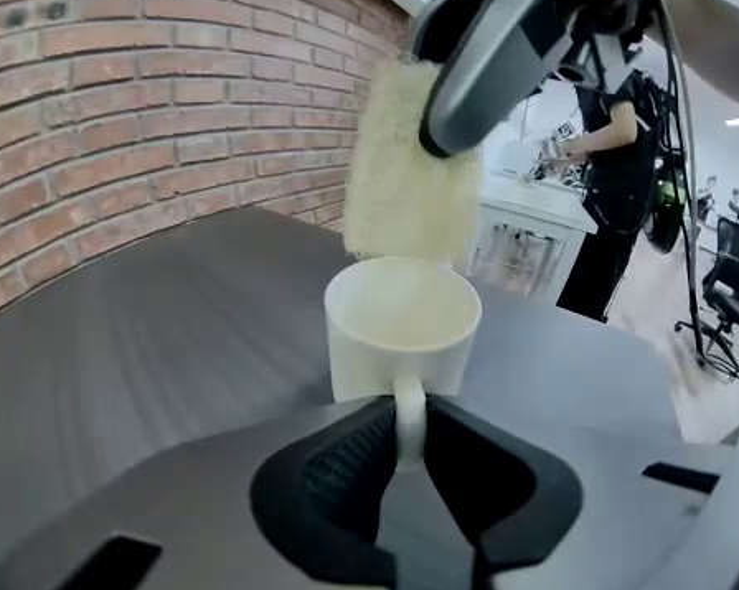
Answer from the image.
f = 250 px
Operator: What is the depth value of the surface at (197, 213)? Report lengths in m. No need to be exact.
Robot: Roughly 0.51 m
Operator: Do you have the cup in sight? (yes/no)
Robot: Yes
